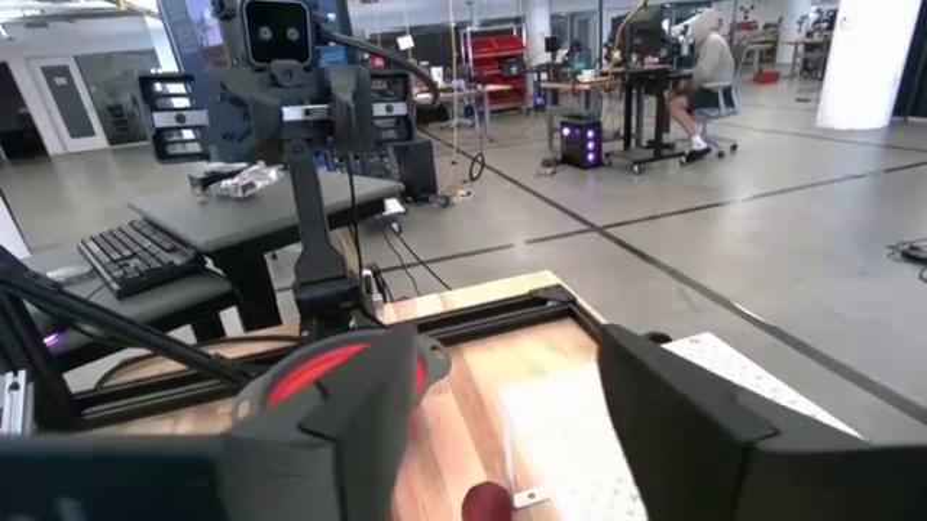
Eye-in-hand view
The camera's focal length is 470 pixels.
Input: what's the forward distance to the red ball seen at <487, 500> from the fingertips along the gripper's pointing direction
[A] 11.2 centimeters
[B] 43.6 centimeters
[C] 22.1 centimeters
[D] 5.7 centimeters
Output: C
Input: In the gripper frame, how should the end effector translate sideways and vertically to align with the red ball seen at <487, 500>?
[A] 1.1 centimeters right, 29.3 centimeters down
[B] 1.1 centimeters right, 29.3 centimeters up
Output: A
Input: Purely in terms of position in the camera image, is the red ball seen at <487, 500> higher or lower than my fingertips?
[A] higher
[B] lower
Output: B
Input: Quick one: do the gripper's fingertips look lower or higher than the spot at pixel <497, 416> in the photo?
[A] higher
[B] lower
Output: A
